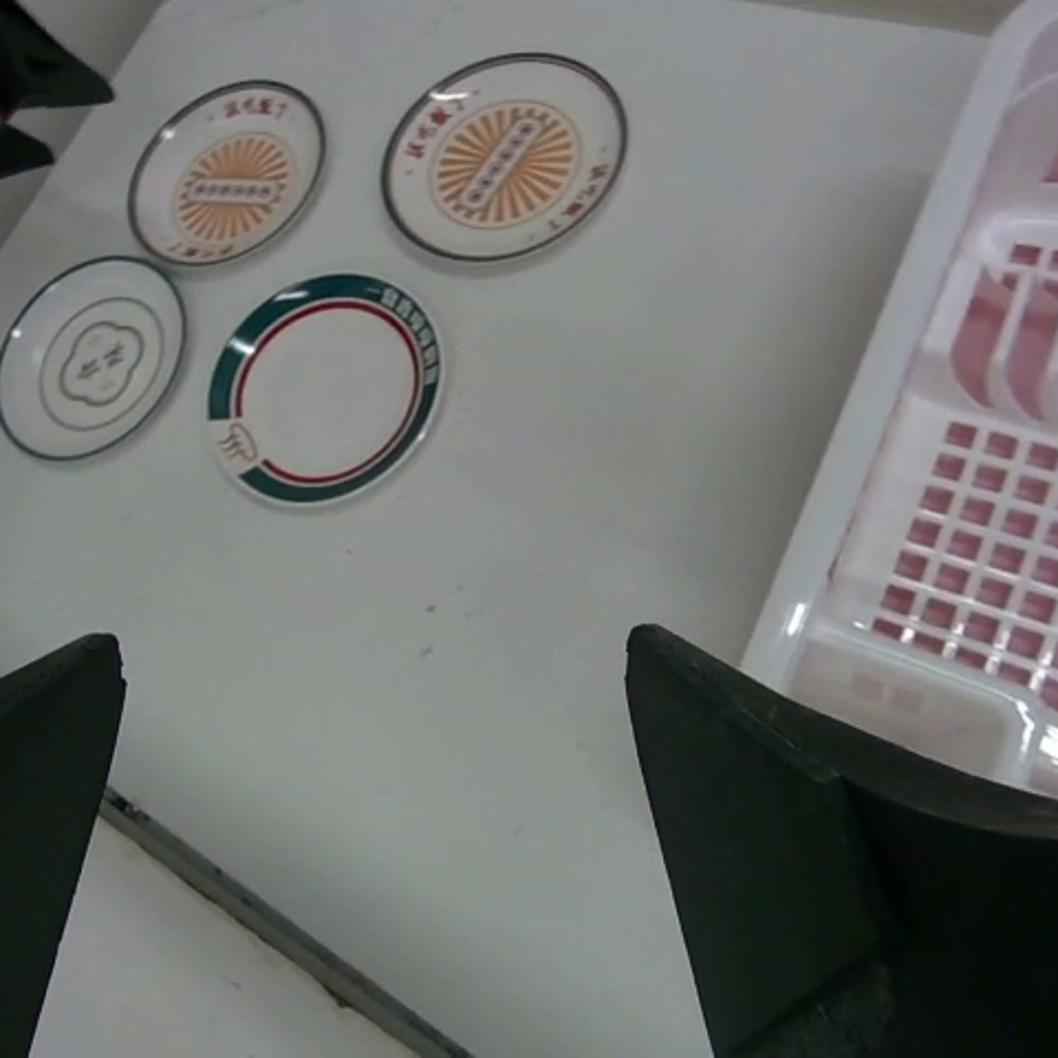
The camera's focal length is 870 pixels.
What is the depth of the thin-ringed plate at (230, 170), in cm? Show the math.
True size ≈ 17.8 cm
Edges: (151, 250), (304, 97)
Apparent size = √((304 − 151)² + (250 − 97)²) = 216 px
Distance = focal length × true size / apparent size = 870 × 17.8 / 216 = 71.7 cm
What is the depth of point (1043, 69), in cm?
40.3
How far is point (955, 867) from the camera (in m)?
0.06
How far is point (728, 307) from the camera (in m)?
0.55
